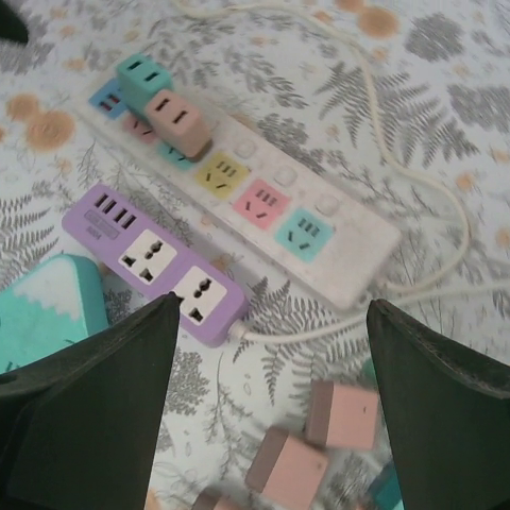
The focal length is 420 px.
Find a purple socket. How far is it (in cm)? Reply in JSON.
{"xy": [103, 220], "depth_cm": 32.8}
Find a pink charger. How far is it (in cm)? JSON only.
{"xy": [342, 411], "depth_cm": 28.2}
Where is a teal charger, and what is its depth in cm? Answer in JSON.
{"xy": [52, 308], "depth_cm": 29.2}
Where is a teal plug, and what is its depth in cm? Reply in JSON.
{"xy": [141, 77], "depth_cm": 31.4}
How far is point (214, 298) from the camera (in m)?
0.306
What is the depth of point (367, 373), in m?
0.317
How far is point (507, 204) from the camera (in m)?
0.356
